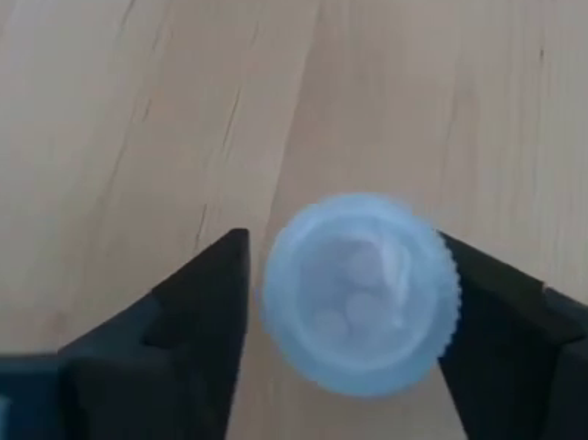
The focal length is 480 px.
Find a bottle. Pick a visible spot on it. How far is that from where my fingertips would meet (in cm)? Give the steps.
Where the fingertips would meet: pixel (339, 255), depth ≈ 10.9 cm
Bottle: pixel (361, 293), depth ≈ 7.9 cm
Forward = object depth - fingertip depth = 7.9 - 10.9 = -3.0 cm
Right of the fingertips ≈ 0.1 cm
Down from the fingertips ≈ 0.1 cm
Distance = sqrt(forward^2 + right^2 + down^2) = sqrt((-3.0)^2 + 0.1^2 + 0.1^2) = 3.0 cm
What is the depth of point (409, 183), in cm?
14.2
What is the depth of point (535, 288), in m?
0.078
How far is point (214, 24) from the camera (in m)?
0.153
